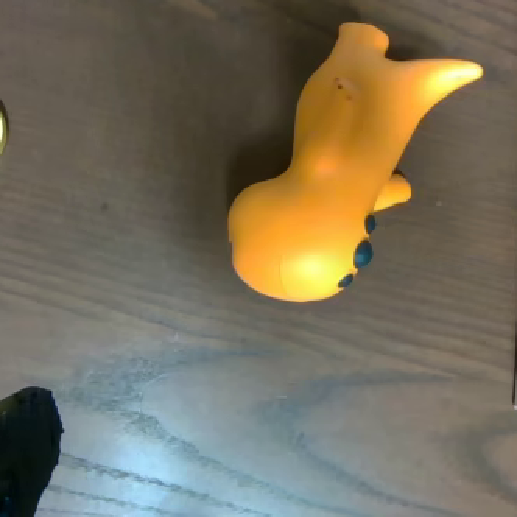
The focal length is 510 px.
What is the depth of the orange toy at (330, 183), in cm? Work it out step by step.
Physical size ≈ 13.0 cm
Edges: (264, 293), (406, 60)
Size in the image = √((406 − 264)² + (293 − 60)²) = 273 px
Depth = focal length × physical size / size in the image = 510 × 13.0 / 273 = 24.3 cm
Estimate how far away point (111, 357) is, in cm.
26.8
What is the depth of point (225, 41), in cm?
29.0
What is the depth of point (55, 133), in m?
0.273
